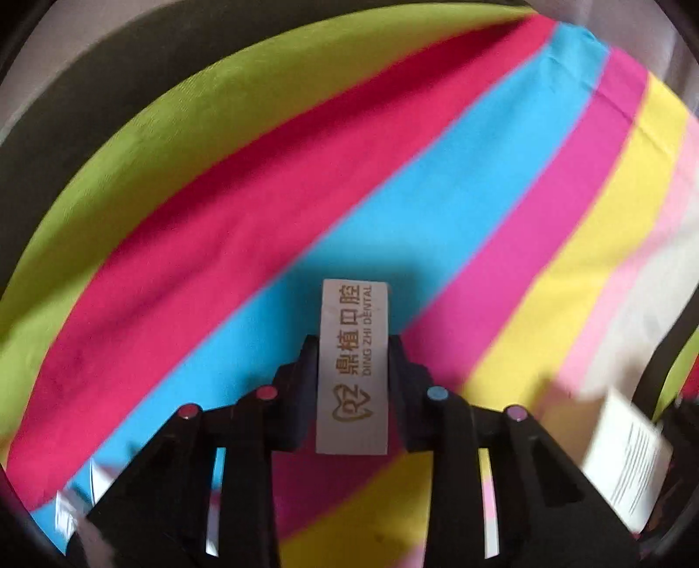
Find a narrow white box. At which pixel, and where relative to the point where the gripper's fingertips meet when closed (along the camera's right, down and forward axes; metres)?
[353,367], offset (0.000, 0.002, -0.026)

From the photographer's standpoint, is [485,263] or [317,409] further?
[485,263]

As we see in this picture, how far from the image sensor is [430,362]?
0.12 metres

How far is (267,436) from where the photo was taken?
0.07 m

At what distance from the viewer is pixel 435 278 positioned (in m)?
0.13

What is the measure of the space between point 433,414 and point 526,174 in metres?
0.16

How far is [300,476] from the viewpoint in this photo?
0.316 feet

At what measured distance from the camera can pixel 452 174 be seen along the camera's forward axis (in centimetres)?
14.0

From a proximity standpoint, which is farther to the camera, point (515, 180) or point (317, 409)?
point (515, 180)

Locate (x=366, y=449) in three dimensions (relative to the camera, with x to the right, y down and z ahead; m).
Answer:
(0.005, 0.069, 0.091)

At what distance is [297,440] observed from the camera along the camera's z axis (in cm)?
6.8

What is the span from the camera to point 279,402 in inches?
3.01

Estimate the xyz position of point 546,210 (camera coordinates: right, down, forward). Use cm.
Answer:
(12.6, -4.2, 14.0)

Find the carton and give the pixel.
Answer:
(625, 459)

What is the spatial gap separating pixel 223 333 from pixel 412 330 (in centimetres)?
9.0

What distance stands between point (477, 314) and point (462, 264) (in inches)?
1.08

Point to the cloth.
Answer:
(219,131)

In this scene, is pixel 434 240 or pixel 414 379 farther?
pixel 434 240

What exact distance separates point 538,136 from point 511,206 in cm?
6.7

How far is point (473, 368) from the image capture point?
116 millimetres
